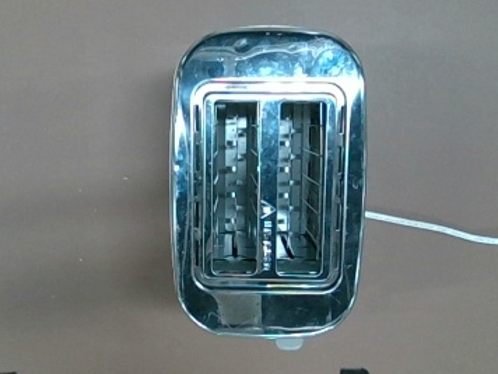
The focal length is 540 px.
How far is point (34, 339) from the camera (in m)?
0.63
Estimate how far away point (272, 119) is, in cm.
41.2
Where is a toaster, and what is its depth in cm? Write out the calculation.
Position in the image: (272, 182)
Edges: (274, 26), (281, 339)
Apparent size = √((281 - 274)² + (339 - 26)²) = 313 px
Actual size ≈ 24.5 cm
Depth = focal length · actual size / apparent size = 540 · 24.5 / 313 = 42.3 cm
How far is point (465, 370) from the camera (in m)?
0.62
